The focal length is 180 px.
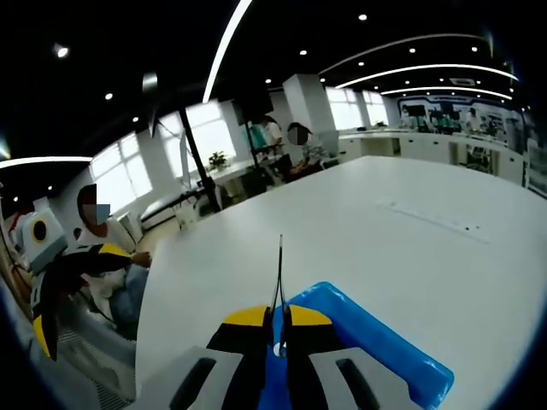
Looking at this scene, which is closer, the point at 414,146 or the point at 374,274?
the point at 374,274

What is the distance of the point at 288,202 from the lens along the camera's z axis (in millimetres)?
558

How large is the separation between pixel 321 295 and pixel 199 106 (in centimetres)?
476.3

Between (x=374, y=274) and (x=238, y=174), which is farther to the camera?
(x=238, y=174)

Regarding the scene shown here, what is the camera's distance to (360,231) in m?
0.319

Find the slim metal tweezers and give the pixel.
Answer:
(280,265)

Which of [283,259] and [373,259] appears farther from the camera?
[283,259]

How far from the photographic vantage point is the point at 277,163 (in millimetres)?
2526

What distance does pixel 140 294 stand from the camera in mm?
581

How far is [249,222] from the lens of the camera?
0.503 meters

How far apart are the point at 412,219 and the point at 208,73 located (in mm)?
3909

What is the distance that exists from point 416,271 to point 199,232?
1.837ft

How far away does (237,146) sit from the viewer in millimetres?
4179

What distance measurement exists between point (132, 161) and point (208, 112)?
220.8cm

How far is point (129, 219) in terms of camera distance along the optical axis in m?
3.039

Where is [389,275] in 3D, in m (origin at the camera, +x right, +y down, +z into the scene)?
(0.157, 0.078, 0.206)

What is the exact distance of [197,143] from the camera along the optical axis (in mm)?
3737

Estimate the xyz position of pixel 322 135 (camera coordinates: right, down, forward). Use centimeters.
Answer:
(58.0, -103.7, 201.6)
